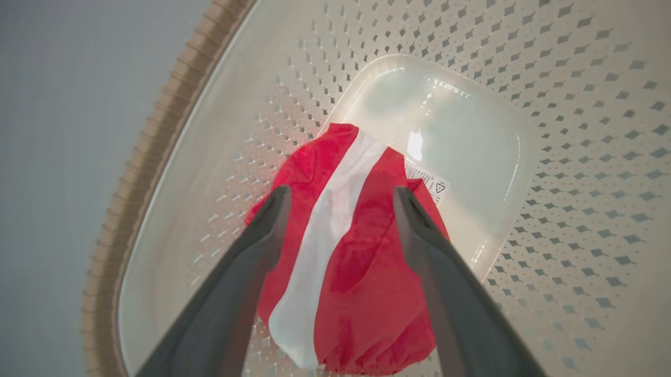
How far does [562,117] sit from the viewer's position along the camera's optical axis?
0.650ft

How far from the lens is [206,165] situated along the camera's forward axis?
0.12 metres

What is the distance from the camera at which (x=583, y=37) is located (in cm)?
14.6

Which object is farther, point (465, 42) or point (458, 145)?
point (458, 145)

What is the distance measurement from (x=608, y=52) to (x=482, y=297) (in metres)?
0.18

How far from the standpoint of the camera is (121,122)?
0.28 meters

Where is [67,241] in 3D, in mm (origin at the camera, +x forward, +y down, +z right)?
(281, 69, -312)

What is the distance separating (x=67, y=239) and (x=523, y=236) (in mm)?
479

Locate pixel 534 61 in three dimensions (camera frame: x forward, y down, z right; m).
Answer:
(0.181, -0.088, 0.144)

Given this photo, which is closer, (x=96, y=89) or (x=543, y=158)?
(x=543, y=158)

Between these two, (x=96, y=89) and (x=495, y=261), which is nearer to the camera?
(x=495, y=261)

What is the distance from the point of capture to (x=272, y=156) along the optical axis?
164 mm

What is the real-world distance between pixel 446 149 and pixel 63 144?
1.401 ft

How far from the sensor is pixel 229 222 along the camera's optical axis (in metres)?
0.14

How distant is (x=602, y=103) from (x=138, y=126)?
0.41 metres

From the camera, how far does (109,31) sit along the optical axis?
28.3 centimetres

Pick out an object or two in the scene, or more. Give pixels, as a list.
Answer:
- red clothing (357, 252)
- paper label (430, 184)

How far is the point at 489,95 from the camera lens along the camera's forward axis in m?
0.23
